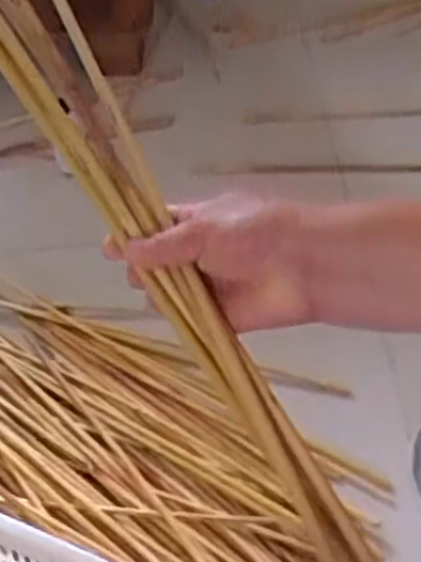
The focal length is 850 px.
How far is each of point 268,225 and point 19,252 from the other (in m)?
0.826

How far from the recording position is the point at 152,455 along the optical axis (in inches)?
36.01

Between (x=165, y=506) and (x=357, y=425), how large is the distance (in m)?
0.271

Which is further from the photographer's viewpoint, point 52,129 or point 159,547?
point 159,547

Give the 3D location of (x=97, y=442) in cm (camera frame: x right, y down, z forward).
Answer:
(-12.5, 17.9, 93.0)

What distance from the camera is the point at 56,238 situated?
113.2 centimetres

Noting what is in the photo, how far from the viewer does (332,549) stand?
1.423ft

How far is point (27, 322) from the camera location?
1085 mm

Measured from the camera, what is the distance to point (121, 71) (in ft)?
5.337

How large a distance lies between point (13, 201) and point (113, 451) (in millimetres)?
497

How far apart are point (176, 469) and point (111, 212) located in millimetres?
466

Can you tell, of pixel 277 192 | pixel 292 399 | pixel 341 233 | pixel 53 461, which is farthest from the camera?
pixel 277 192

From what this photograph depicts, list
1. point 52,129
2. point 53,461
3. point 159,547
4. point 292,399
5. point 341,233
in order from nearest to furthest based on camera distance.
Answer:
point 341,233, point 52,129, point 159,547, point 53,461, point 292,399

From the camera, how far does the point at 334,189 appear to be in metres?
1.264

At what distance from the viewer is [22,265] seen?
3.851 ft

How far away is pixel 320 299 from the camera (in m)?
0.437

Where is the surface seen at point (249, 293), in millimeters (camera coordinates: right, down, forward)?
(21, 7, 462)

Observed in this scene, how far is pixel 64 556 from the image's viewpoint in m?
0.690

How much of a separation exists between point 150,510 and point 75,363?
0.820 feet

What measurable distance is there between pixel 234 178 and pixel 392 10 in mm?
576

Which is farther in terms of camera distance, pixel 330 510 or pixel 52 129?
pixel 52 129

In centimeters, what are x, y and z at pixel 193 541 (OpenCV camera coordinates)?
(-1.6, 25.7, 82.6)

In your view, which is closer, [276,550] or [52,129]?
[52,129]
